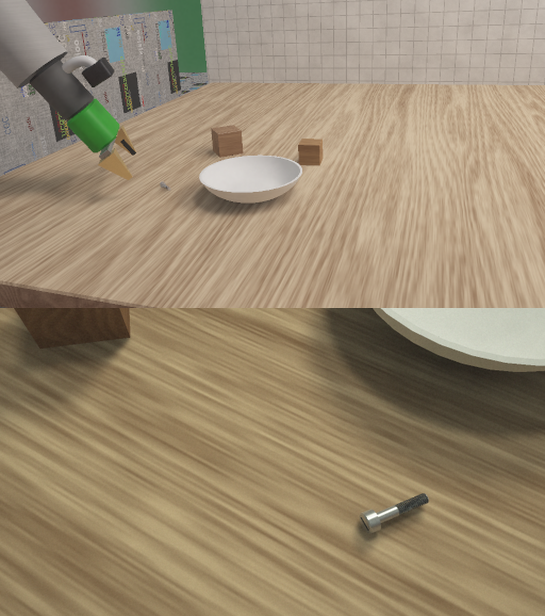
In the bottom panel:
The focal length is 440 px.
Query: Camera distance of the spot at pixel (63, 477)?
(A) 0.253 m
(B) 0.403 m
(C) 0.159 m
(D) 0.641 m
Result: C
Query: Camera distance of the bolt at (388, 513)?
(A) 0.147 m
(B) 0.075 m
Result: A
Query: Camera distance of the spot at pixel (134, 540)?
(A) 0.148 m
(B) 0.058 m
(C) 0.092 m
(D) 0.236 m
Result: A
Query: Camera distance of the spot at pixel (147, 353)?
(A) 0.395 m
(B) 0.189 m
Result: B
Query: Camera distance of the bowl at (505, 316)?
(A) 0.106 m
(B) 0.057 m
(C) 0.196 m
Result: C
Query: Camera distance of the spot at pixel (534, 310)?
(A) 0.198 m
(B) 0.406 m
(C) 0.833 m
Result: A
